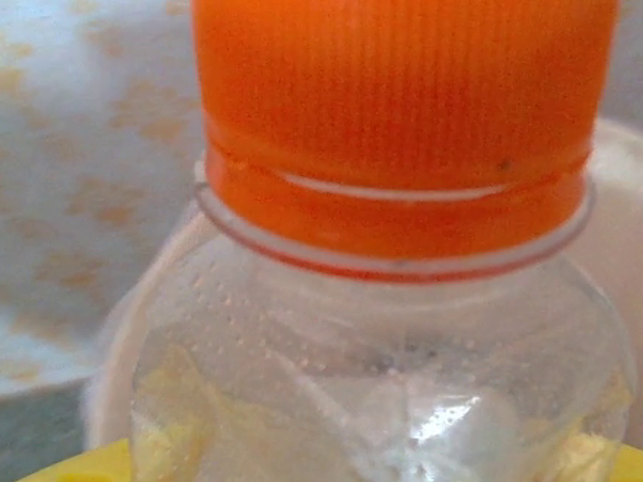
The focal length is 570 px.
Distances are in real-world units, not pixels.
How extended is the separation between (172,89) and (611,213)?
0.26m

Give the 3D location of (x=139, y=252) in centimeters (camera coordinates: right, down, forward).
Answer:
(-14.8, 0.9, 47.8)

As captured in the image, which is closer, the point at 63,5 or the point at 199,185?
the point at 63,5

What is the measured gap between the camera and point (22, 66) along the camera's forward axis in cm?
34.6

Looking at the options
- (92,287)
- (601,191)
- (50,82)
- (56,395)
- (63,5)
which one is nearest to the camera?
(601,191)

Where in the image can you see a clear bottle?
[379, 444]

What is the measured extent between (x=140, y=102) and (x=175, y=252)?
154 millimetres

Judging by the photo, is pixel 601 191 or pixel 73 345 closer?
pixel 601 191

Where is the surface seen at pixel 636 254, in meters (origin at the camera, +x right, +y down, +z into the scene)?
(0.152, 0.006, 0.263)

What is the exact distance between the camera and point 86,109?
371 millimetres

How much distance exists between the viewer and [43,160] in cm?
40.1

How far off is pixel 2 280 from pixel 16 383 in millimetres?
184

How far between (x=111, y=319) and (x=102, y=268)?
0.251 feet

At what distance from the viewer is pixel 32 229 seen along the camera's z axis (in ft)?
1.48

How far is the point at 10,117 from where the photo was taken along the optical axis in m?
0.37

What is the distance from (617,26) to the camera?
334mm

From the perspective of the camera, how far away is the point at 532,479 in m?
0.07

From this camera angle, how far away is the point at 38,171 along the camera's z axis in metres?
0.41
